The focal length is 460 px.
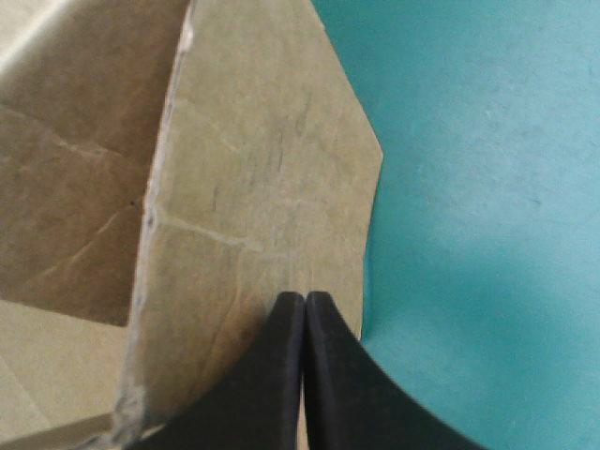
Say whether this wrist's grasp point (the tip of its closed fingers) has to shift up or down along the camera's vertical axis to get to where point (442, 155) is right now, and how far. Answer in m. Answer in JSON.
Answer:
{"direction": "up", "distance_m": 0.057}

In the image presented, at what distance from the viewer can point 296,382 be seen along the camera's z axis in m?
0.081

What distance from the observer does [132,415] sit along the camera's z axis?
84 mm

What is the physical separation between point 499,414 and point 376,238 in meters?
0.100

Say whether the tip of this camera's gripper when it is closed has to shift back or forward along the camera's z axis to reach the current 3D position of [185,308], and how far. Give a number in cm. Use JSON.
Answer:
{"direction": "back", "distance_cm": 2.8}

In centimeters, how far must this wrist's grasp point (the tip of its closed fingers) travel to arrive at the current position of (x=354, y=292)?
10.4

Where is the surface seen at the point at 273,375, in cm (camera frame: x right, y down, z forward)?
(-0.4, 2.9, 8.0)

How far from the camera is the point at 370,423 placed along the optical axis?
0.066 metres

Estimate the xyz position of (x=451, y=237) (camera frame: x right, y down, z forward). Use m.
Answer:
(0.077, 0.017, 0.235)

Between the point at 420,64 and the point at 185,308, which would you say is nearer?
the point at 185,308

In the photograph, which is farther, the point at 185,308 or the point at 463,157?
the point at 463,157

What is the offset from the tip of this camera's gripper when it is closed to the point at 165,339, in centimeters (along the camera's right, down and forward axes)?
(-2.7, -0.6, -3.3)

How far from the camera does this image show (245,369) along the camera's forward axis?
0.267 ft

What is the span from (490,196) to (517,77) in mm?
60

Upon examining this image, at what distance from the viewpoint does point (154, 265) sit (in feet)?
0.283

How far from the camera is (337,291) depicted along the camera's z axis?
19.4 centimetres

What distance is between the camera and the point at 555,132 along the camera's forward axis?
8.73 inches

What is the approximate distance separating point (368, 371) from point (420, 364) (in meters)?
0.168

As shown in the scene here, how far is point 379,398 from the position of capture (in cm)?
7.3

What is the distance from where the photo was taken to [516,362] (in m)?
0.218

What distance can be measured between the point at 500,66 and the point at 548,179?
6.1 centimetres

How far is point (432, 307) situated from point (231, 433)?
19.0 centimetres

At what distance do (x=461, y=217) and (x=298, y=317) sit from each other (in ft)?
0.514

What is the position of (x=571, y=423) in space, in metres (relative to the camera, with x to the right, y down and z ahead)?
(0.121, 0.098, 0.207)

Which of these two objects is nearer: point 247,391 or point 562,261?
point 247,391
